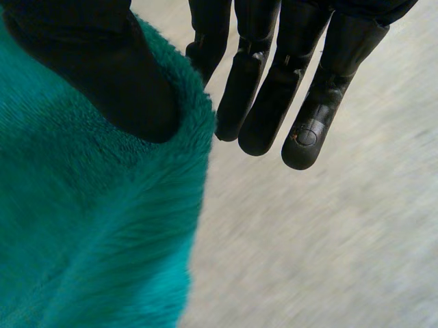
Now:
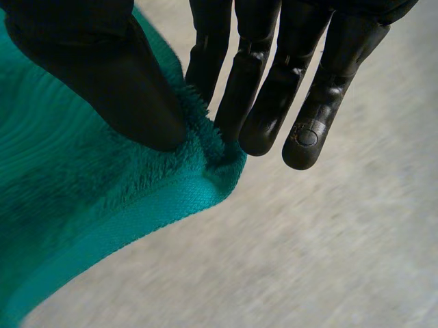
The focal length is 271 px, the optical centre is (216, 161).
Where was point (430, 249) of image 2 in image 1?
out of view
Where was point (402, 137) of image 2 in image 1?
out of view
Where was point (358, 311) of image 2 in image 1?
out of view
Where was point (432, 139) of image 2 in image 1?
out of view
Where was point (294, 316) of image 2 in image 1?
out of view
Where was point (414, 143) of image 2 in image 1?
out of view
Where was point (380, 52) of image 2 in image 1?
out of view
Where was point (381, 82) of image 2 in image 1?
out of view
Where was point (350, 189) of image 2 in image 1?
out of view
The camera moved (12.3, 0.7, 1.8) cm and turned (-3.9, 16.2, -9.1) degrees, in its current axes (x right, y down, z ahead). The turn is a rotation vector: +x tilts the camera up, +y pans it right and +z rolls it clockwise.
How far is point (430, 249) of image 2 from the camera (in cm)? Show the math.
In image 1: out of view, so can't triangulate
Estimated depth ≈ 78.0 cm
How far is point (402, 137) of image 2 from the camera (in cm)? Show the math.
In image 1: out of view, so can't triangulate
Estimated depth ≈ 75.9 cm
